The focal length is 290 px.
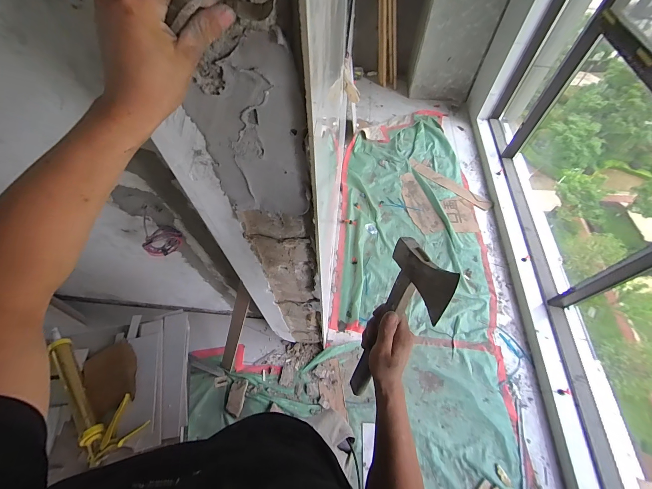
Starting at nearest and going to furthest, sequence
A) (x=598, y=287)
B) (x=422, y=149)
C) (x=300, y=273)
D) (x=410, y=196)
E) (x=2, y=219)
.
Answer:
(x=2, y=219) < (x=300, y=273) < (x=598, y=287) < (x=410, y=196) < (x=422, y=149)

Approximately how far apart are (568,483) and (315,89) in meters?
3.08

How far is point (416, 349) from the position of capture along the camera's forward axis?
5.719 feet

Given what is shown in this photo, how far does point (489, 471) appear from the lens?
1502mm

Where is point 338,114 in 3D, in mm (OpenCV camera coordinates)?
(105, -1153, 2517)

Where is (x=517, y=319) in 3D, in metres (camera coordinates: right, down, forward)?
(1.243, 0.489, 1.856)

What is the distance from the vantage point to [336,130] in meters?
2.57

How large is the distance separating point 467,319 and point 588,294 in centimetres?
62.4

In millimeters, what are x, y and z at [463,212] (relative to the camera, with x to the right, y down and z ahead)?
(1099, -257, 2285)

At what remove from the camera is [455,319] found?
6.016 feet

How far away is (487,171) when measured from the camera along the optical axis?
2.39 metres

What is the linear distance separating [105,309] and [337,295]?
4.953ft

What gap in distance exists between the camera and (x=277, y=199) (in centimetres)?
56.1

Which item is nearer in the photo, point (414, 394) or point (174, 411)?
point (174, 411)

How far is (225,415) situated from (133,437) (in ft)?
2.47

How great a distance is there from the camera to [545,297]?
1892 mm

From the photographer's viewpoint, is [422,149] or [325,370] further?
[422,149]

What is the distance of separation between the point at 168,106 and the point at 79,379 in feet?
3.54

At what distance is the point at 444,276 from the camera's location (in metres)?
0.37

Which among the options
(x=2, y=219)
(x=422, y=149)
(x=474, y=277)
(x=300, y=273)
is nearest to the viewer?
(x=2, y=219)

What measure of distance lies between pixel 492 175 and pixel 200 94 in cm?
252.0

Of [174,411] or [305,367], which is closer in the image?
[174,411]

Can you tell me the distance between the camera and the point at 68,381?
0.91 meters
